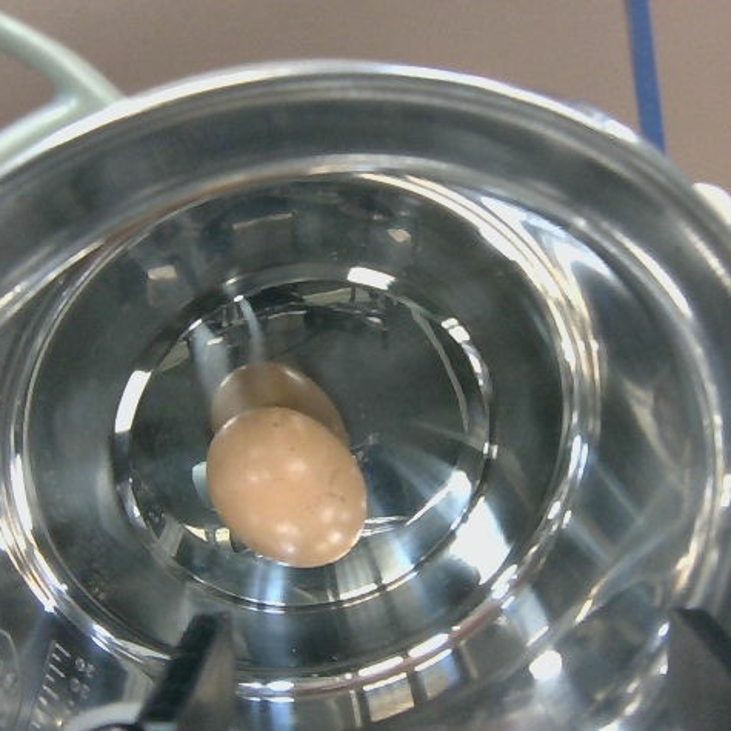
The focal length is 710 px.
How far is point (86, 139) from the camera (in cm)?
11.5
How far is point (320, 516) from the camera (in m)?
0.222
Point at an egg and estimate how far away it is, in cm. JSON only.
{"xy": [285, 480], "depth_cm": 21.8}
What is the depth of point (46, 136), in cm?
11.8
